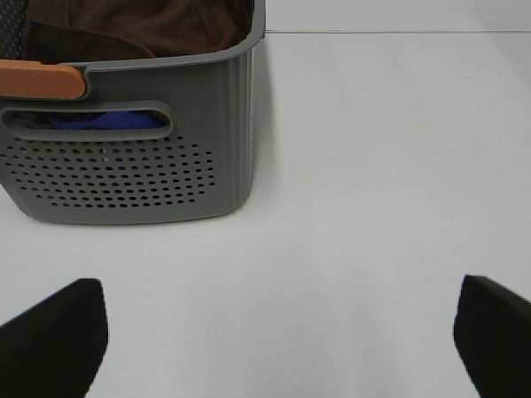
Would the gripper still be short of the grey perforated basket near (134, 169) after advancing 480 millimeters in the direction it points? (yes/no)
no

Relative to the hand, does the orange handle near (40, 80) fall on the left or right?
Left!

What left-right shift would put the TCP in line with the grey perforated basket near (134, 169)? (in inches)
Just about 4.8 inches to the left.

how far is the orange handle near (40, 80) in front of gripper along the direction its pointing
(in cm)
It's 19.6 centimeters.

